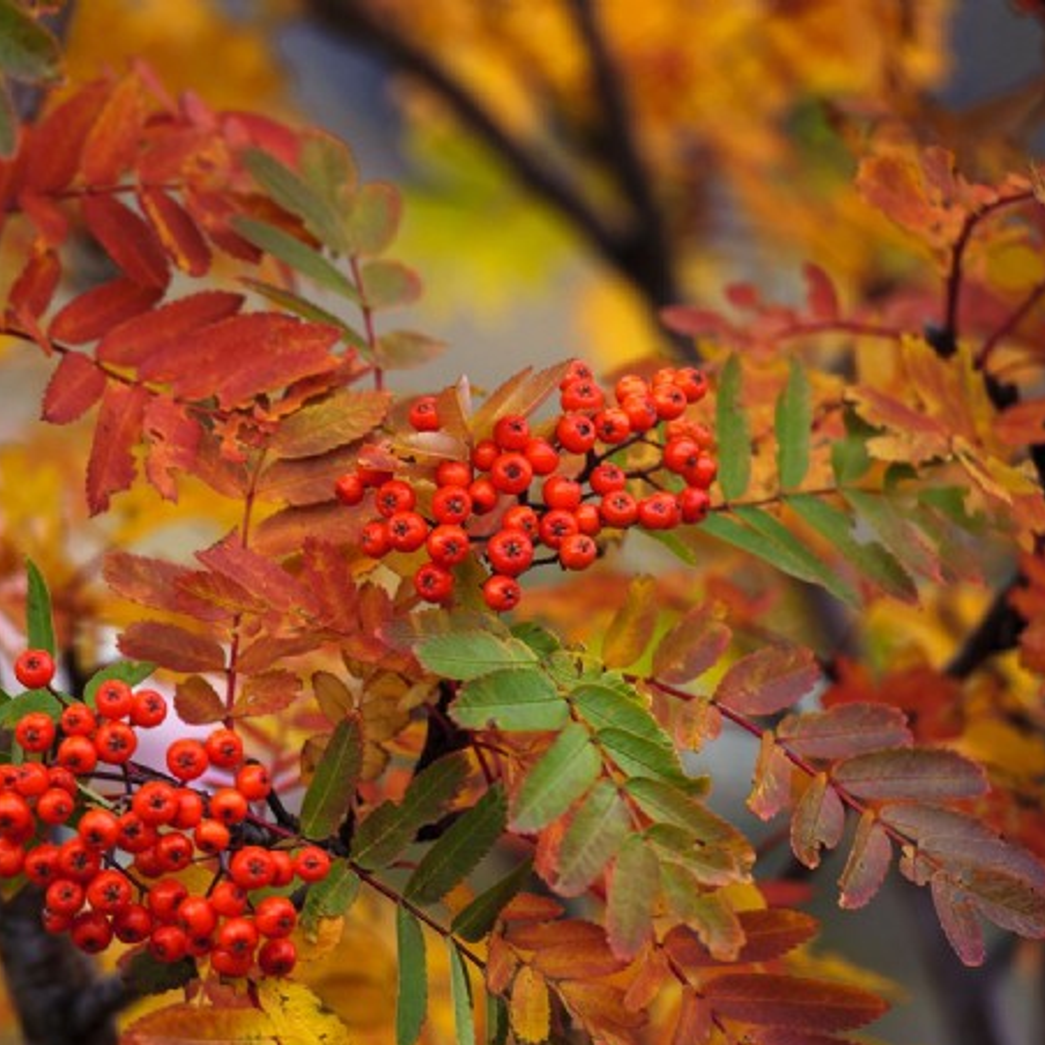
Operator: The red leaf at <791, 1002> — how long is it? Tell me briefly.
Robot: About 3.9 cm.
Operator: Determine the physical width of the red leaf at <791, 1002>. Tell me briefly.
Robot: 1.1 cm wide.
Operator: How much distance separates the camera from the red leaf at <791, 1002>? Tell me briefly.
Robot: Around 56.0 cm.
Operator: how long the red berry bunch at <542, 484> in real life
Tell me briefly.
Robot: Somewhere around 7.9 cm.
Operator: At what distance from the camera does the small green leaflet at <410, 983> appear? Tell me briefly.
Robot: Looks like 55.5 cm.
